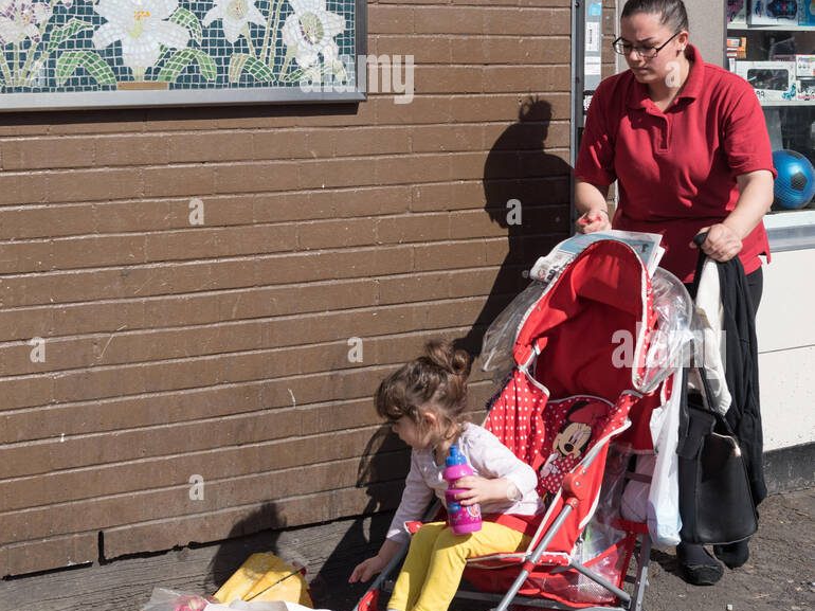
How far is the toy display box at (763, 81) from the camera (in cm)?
627.0
